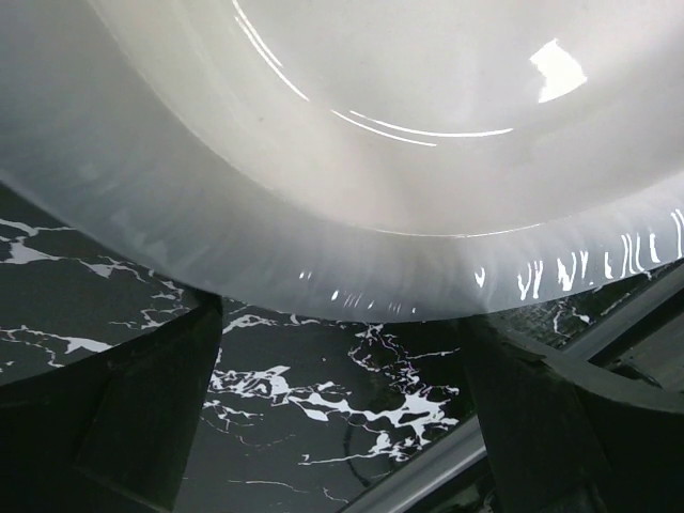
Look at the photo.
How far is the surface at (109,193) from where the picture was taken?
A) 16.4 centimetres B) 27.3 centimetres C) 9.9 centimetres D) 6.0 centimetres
C
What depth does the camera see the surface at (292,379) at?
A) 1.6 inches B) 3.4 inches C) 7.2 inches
C
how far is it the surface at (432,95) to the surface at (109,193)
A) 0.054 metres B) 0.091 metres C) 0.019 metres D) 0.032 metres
B
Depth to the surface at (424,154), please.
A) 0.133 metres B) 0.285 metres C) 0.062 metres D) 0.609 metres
A
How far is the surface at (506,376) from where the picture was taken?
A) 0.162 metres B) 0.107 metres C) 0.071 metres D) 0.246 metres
B
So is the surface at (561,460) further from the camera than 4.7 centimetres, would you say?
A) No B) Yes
B
